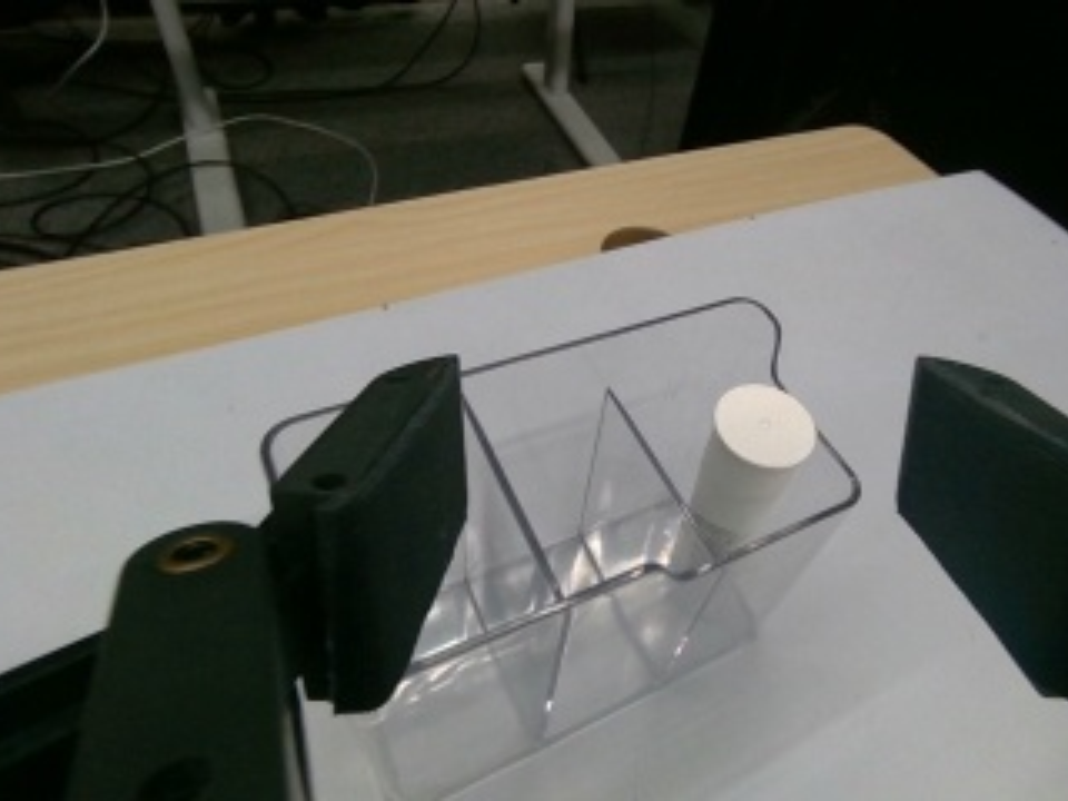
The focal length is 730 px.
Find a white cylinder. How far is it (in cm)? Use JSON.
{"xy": [749, 458], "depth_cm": 17.5}
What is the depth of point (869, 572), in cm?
26.7
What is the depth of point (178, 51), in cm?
122.5
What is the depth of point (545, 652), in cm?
14.9
